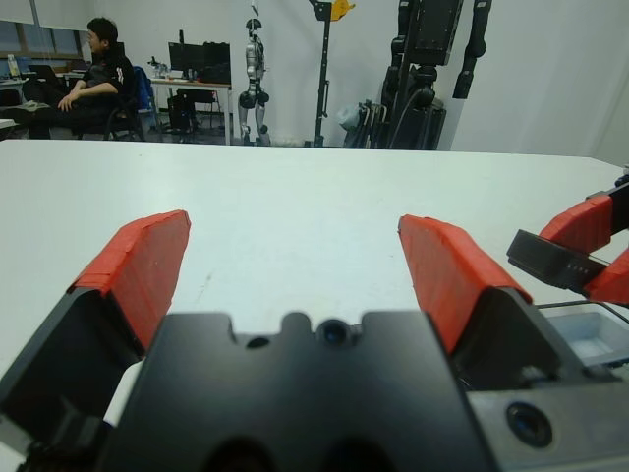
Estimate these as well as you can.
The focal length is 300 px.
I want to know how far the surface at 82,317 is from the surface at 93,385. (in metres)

0.018

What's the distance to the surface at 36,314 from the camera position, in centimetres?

19.7

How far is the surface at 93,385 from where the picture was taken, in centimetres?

7.1

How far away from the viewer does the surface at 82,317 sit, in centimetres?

6.8

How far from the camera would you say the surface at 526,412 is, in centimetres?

4.5

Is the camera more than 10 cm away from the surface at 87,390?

no

